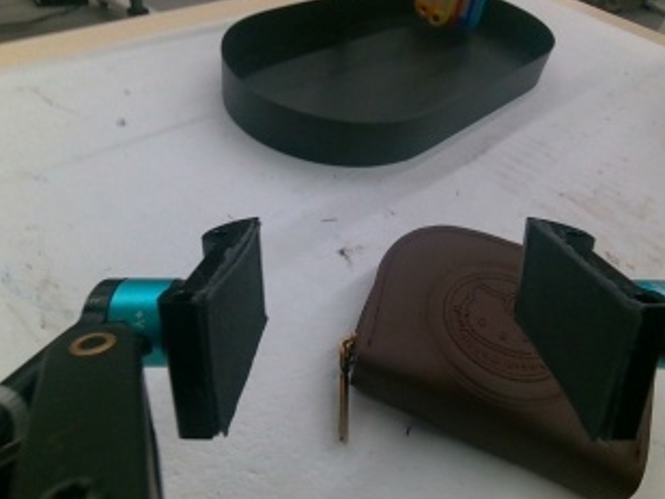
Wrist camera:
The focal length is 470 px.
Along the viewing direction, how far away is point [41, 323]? 0.183 m
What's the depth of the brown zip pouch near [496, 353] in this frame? 0.163 m
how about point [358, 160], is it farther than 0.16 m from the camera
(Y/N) Y
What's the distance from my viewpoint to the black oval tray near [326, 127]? 0.252 m
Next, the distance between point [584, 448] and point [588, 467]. 0.007 m
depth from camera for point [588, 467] 0.147 m
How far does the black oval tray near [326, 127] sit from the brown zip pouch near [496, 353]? 0.149 m
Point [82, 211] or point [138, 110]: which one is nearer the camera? point [82, 211]
